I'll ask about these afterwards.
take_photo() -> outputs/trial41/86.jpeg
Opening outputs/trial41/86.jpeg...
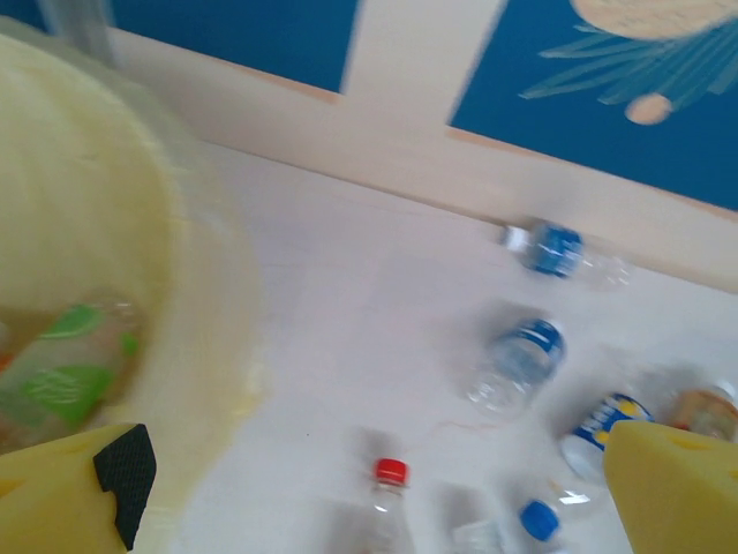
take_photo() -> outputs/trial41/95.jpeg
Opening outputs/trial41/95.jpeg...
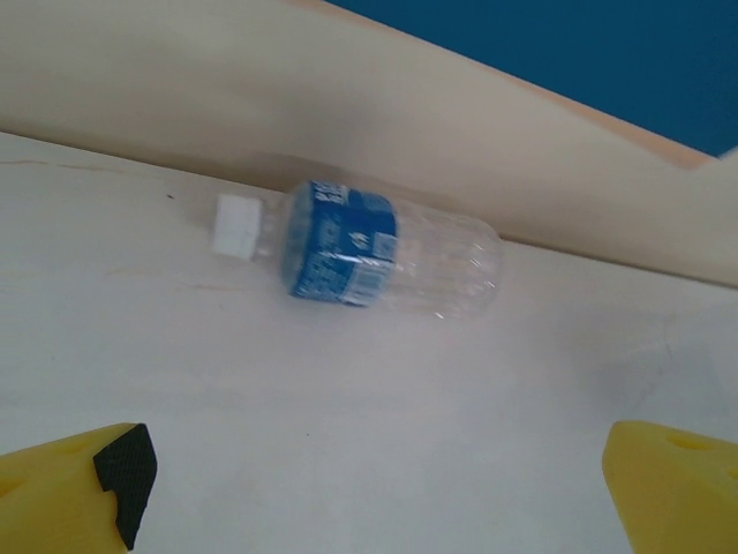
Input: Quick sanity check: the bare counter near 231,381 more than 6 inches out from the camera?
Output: Yes
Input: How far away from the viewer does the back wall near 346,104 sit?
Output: 9.1 inches, roughly.
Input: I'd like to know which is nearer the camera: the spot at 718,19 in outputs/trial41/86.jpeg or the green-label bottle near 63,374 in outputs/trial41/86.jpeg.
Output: Going with the green-label bottle near 63,374 in outputs/trial41/86.jpeg.
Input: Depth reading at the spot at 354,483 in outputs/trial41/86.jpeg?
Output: I'd say 16.3 inches.
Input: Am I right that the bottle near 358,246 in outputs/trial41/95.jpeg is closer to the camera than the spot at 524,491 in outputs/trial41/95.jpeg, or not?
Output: Yes
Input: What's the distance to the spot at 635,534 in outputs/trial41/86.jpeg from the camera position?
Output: Estimated at 3.3 inches.
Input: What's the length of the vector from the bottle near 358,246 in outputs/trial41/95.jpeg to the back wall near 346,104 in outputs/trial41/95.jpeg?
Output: It's about 2.9 inches.
